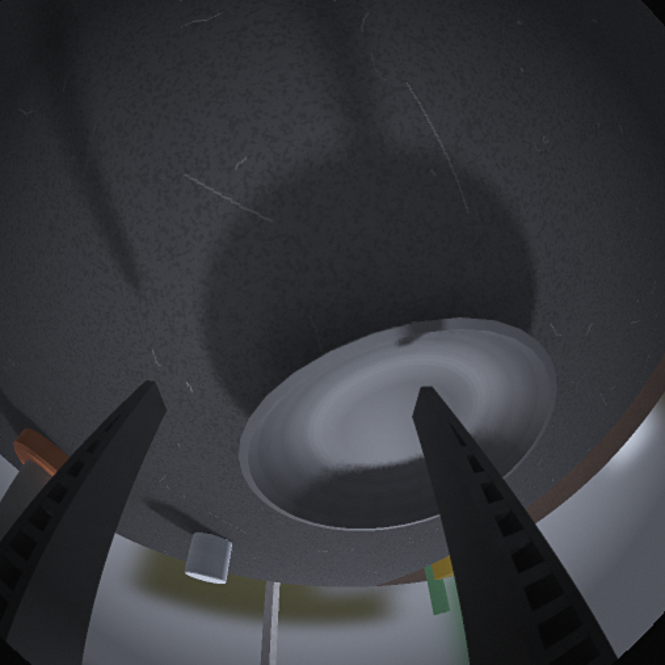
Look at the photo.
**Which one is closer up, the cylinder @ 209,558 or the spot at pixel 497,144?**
It looks like the spot at pixel 497,144 is nearer.

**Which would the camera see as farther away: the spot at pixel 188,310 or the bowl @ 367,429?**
The bowl @ 367,429 sits farther back.

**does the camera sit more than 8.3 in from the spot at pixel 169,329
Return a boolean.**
False

